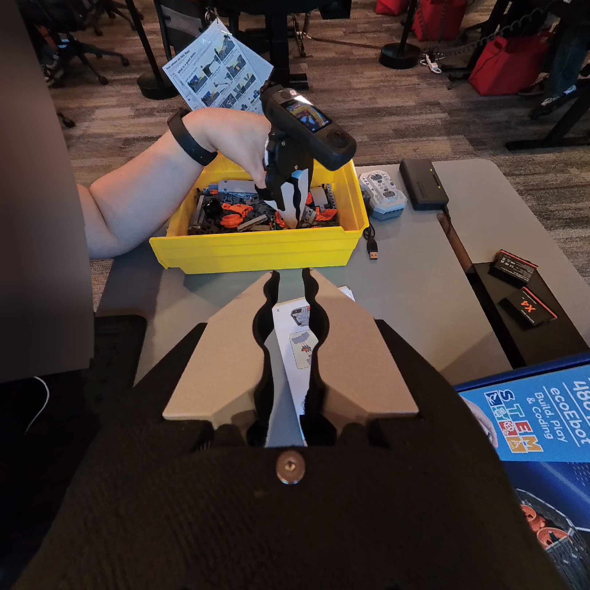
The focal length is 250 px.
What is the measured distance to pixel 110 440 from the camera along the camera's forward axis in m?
0.058

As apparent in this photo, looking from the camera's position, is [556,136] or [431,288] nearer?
[431,288]

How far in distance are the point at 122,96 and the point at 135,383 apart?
2.899 metres

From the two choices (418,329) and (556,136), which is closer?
(418,329)

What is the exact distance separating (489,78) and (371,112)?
0.970m

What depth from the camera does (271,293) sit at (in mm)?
122

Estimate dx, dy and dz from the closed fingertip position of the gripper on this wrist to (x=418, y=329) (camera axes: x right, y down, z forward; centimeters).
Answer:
(17.8, 6.3, 20.1)

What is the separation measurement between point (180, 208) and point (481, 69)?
9.509 feet

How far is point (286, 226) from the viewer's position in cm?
42.9

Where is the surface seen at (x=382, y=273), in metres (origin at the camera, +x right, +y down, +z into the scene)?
(0.141, -0.035, 0.401)

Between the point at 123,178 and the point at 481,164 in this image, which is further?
the point at 481,164

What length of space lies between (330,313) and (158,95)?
2.847 m

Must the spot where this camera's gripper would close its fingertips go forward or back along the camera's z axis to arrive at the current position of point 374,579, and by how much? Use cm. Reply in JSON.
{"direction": "back", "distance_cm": 11.6}

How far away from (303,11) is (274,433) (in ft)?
5.131

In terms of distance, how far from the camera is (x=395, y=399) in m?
0.067

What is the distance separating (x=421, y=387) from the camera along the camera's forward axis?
0.071m

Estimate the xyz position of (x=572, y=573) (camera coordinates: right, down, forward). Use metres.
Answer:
(0.195, 0.196, 0.174)

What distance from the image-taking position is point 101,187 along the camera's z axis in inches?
13.50

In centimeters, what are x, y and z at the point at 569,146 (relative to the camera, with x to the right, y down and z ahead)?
(192.3, -104.1, 173.2)

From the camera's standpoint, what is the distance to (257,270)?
0.404 m

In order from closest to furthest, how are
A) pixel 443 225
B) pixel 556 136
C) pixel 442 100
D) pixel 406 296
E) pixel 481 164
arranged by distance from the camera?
pixel 406 296
pixel 443 225
pixel 481 164
pixel 556 136
pixel 442 100

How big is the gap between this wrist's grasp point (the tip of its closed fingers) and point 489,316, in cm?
37.2

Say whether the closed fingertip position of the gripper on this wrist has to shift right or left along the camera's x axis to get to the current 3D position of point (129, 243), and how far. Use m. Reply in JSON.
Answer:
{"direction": "left", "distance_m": 0.260}

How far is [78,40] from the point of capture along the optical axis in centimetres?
268.6

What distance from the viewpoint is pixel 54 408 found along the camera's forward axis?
291 millimetres

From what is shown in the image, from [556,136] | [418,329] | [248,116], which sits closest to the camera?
[248,116]

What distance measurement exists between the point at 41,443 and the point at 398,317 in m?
0.461
